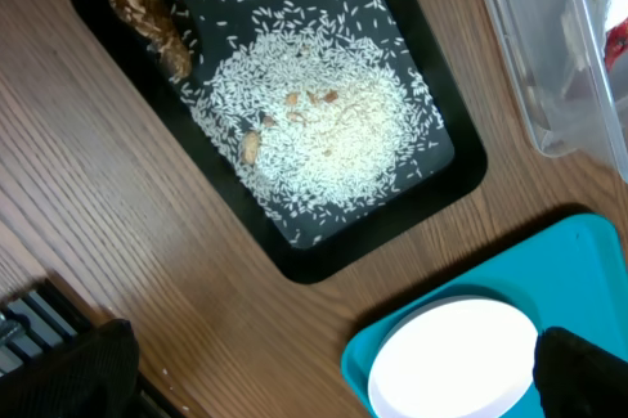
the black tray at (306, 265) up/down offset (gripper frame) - 0.14m down.
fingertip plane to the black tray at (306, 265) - 0.23m.
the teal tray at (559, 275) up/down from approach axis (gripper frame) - 0.19m down.
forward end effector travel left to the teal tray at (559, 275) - 0.28m.
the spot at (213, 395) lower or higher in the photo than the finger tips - Lower.
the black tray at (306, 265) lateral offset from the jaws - 0.03m to the left.
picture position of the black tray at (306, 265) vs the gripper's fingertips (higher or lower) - Higher.
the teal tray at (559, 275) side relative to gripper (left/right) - Right.
